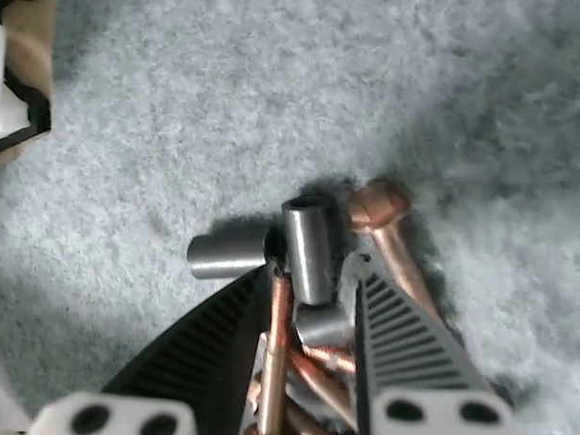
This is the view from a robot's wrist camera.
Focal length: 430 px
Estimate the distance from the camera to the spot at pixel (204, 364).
9 cm
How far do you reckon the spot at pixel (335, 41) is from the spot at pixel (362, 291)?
8 cm
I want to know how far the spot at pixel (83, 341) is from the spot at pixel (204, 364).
16 cm
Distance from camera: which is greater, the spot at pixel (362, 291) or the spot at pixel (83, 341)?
The spot at pixel (83, 341)
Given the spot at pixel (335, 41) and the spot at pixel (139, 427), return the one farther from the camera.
The spot at pixel (335, 41)
